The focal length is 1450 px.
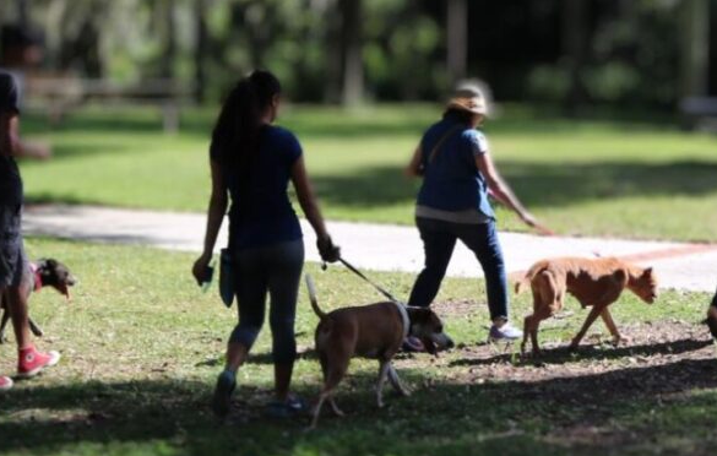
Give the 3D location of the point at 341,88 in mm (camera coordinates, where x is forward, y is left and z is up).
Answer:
(42644, 507, 4105)

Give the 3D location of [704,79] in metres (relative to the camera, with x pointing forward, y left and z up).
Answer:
(40.71, -9.80, 4.22)

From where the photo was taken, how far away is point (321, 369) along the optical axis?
7367 mm

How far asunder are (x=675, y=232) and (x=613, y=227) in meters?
0.65

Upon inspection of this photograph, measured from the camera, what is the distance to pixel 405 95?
47.1 meters

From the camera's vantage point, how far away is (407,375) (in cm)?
776

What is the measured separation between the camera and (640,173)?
2128cm

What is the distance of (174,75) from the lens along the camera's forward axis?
129ft

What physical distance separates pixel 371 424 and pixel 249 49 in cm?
4003

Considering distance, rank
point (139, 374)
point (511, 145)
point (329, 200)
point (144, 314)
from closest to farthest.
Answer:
point (139, 374), point (144, 314), point (329, 200), point (511, 145)

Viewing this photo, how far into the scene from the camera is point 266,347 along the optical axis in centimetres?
852

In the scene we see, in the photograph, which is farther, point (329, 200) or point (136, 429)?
point (329, 200)

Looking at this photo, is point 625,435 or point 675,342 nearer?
point 625,435

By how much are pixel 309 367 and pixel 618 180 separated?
41.2 ft

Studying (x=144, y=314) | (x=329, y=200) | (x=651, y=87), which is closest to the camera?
(x=144, y=314)

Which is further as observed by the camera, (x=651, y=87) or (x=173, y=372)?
(x=651, y=87)

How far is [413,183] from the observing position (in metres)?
18.7

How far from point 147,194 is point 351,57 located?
2389 cm

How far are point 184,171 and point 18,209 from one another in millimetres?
12716

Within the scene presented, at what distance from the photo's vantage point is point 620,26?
45.7 meters

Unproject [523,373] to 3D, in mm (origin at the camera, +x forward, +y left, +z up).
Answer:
(7902, -904, -794)

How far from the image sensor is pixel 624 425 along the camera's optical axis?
6739mm

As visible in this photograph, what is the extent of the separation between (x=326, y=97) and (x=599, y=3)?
38.8 feet
